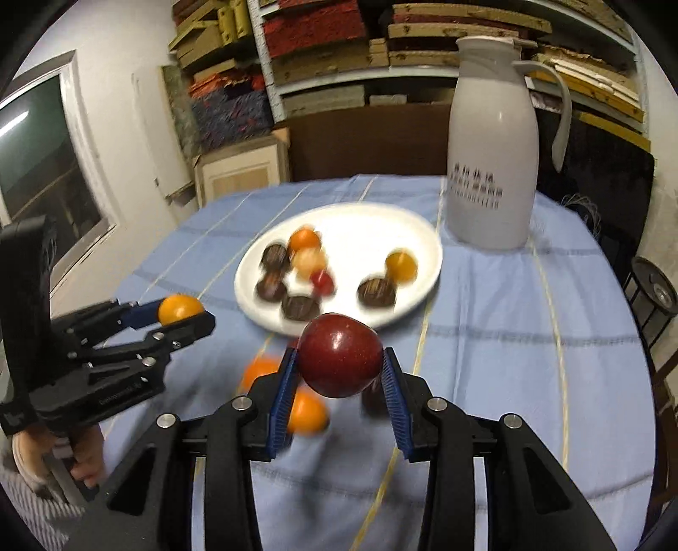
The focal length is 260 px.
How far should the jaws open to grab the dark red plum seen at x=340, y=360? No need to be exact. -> About 38 mm.
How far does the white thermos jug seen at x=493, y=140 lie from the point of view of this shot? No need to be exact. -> About 234 mm.
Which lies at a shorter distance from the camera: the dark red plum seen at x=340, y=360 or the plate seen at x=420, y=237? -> The dark red plum.
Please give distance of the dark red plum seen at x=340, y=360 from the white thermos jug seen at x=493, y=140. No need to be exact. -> About 305 mm.
